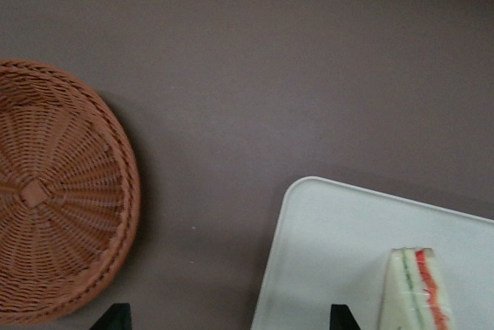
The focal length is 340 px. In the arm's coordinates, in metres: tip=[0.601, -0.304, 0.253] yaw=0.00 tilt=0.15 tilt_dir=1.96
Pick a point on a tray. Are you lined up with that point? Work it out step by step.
Tray: pixel (326, 248)
Where the gripper would land: (259, 238)
Gap right in the picture ≈ 0.079 m
Gap up in the picture ≈ -0.012 m
Picture right, in the arm's axes = (cos(yaw), sin(yaw)) = (cos(0.00), sin(0.00)) = (1.000, 0.000)
Picture up, in the arm's axes = (-sin(yaw), cos(yaw)) = (0.000, 1.000)
Move = gap right × picture right + gap up × picture up = 0.079 × (1.000, 0.000) + (-0.012) × (0.000, 1.000) = (0.079, -0.012) m
New position = tip + move = (0.601, -0.304) + (0.079, -0.012) = (0.680, -0.316) m
Length of the move = √(0.079² + (-0.012)²) = 0.080 m
Lined up (within 0.02 m)? 0.080 ≥ 0.02, so no
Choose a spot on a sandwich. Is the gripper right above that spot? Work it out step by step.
Sandwich: pixel (422, 304)
Where the gripper would land: (259, 238)
Gap right in the picture ≈ 0.153 m
Gap up in the picture ≈ -0.048 m
Picture right, in the arm's axes = (cos(yaw), sin(yaw)) = (cos(0.00), sin(0.00)) = (1.000, 0.000)
Picture up, in the arm's axes = (-sin(yaw), cos(yaw)) = (0.000, 1.000)
Move = gap right × picture right + gap up × picture up = 0.153 × (1.000, 0.000) + (-0.048) × (0.000, 1.000) = (0.153, -0.048) m
New position = tip + move = (0.601, -0.304) + (0.153, -0.048) = (0.754, -0.352) m
Length of the move = √(0.153² + (-0.048)²) = 0.160 m
Lined up (within 0.02 m)? 0.160 ≥ 0.02, so no
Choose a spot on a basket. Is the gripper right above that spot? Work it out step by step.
Basket: pixel (48, 191)
Where the gripper would land: (259, 238)
Gap right in the picture ≈ -0.255 m
Gap up in the picture ≈ 0.060 m
Picture right, in the arm's axes = (cos(yaw), sin(yaw)) = (cos(0.00), sin(0.00)) = (1.000, 0.000)
Picture up, in the arm's axes = (-sin(yaw), cos(yaw)) = (0.000, 1.000)
Move = gap right × picture right + gap up × picture up = -0.255 × (1.000, 0.000) + 0.060 × (0.000, 1.000) = (-0.255, 0.060) m
New position = tip + move = (0.601, -0.304) + (-0.255, 0.060) = (0.346, -0.244) m
Length of the move = √((-0.255)² + 0.060²) = 0.262 m
Lined up (within 0.02 m)? 0.262 ≥ 0.02, so no
